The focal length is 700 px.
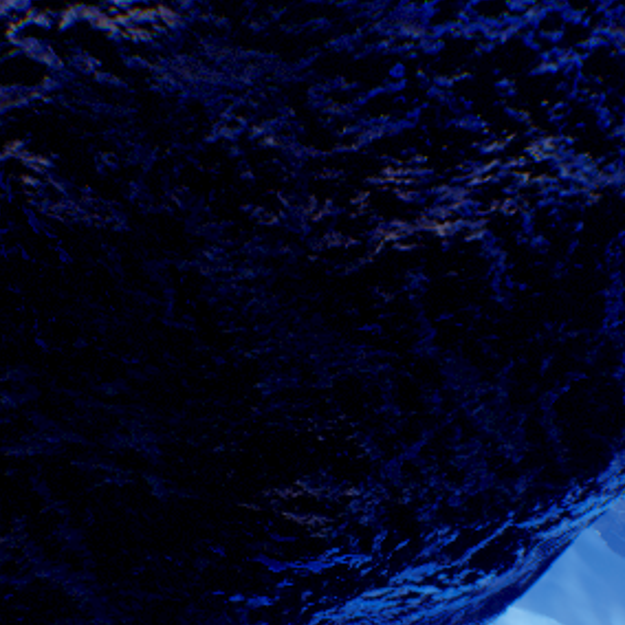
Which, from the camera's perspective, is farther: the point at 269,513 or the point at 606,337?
the point at 606,337

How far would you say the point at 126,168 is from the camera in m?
1.62

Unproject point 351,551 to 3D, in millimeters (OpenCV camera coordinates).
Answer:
(93, 585, 1624)

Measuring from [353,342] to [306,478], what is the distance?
0.33 meters

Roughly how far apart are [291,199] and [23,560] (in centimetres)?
102

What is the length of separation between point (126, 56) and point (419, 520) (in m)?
1.21

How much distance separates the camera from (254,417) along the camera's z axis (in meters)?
1.61

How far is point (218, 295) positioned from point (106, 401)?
1.18 ft

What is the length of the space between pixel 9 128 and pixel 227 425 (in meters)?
0.75

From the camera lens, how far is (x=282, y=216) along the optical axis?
1.64 metres

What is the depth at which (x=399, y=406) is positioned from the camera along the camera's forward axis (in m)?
1.62

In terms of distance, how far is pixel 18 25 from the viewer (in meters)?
1.65

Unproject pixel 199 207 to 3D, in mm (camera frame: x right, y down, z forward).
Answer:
(-245, -206, 1640)

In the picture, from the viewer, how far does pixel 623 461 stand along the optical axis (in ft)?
5.81

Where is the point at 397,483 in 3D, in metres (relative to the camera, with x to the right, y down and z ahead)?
(0.20, 0.41, 1.61)

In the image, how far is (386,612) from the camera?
6.23 ft

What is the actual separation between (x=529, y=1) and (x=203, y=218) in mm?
875

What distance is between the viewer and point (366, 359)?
163 centimetres

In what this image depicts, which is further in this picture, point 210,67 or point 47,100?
point 210,67

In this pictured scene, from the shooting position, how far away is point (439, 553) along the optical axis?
1745 millimetres
